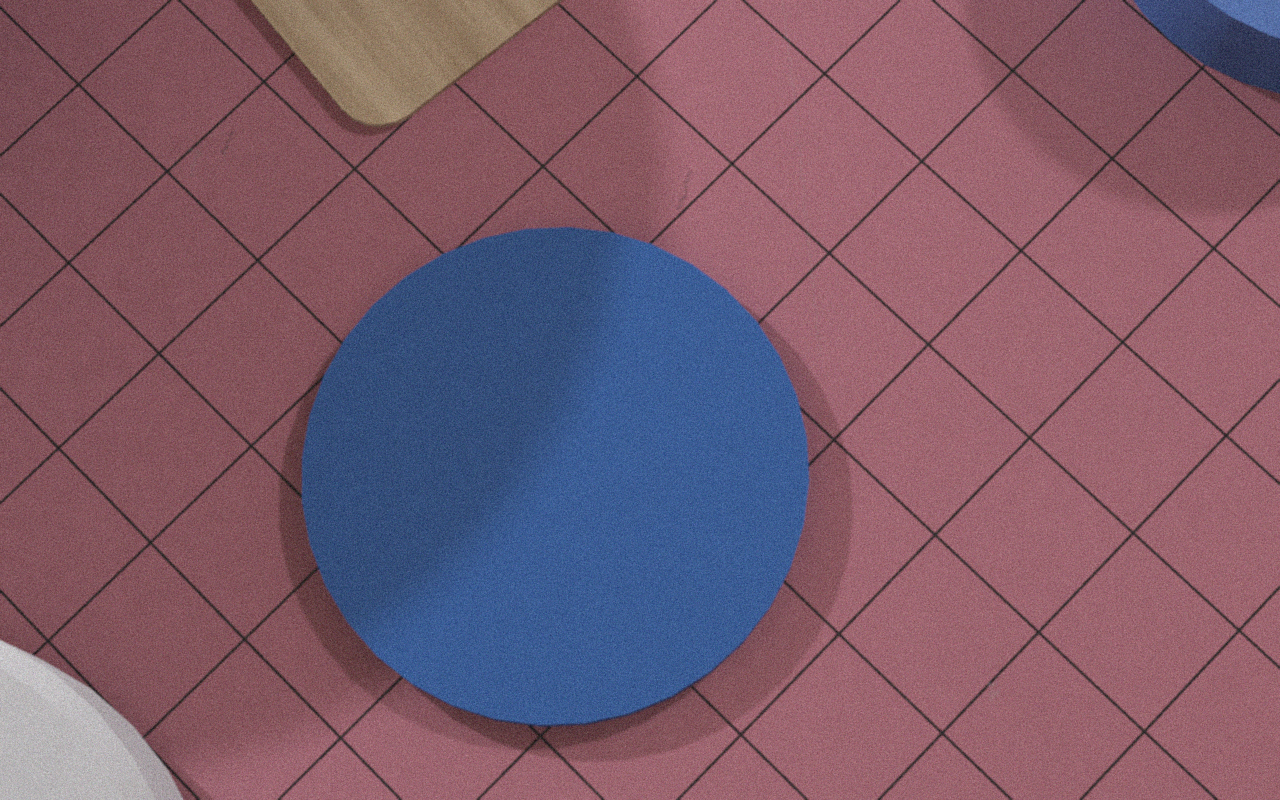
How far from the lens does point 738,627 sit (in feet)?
1.428

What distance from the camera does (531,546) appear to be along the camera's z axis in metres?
0.440

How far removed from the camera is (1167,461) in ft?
1.459

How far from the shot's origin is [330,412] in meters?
0.447

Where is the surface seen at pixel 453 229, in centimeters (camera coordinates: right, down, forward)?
(-3.7, -3.4, 45.9)

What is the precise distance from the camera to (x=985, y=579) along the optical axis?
44.0cm

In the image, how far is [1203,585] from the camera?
0.439 metres

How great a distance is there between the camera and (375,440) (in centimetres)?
44.5

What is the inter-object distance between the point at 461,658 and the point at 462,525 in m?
0.025

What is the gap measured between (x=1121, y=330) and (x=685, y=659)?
0.106 m

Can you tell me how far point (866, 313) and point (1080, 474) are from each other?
5.1cm

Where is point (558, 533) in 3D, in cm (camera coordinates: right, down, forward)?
(-1.5, 2.5, 44.0)

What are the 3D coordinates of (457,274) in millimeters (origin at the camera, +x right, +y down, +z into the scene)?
(-35, -24, 453)

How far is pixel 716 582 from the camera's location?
0.437m

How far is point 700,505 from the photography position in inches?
17.35

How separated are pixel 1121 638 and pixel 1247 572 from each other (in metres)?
0.027

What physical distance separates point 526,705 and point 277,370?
82 mm
